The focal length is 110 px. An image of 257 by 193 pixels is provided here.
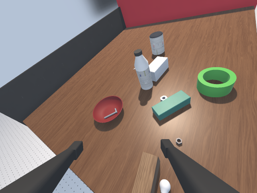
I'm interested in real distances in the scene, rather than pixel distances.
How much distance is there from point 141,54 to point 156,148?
32.3 centimetres

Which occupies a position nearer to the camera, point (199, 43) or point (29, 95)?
point (199, 43)

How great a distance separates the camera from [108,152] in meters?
0.39

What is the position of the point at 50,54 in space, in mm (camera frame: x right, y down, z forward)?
(-500, -264, 727)

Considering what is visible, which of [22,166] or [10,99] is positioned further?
[22,166]

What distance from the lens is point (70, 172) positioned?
1067mm

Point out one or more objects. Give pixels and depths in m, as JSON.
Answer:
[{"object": "gear", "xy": [163, 98], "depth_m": 0.456}, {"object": "bulb", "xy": [164, 186], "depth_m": 0.264}, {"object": "hex key", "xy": [111, 114], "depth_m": 0.480}, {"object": "nut", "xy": [179, 139], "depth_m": 0.338}, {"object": "block", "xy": [146, 174], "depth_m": 0.272}, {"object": "bottle", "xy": [143, 70], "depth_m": 0.450}]

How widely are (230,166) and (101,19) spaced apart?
1.20 m

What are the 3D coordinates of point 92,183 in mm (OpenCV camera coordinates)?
(-107, 257, 339)

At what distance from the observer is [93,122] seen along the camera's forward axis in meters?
0.50

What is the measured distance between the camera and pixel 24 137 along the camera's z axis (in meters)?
1.60

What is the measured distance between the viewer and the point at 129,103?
1.656 ft

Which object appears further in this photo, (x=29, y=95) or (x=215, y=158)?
(x=29, y=95)

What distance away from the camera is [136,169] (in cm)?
32.8

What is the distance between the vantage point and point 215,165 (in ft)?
0.92

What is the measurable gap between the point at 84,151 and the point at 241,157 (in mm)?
457

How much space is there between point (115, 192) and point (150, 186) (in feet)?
0.38

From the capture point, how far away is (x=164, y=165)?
0.31 meters
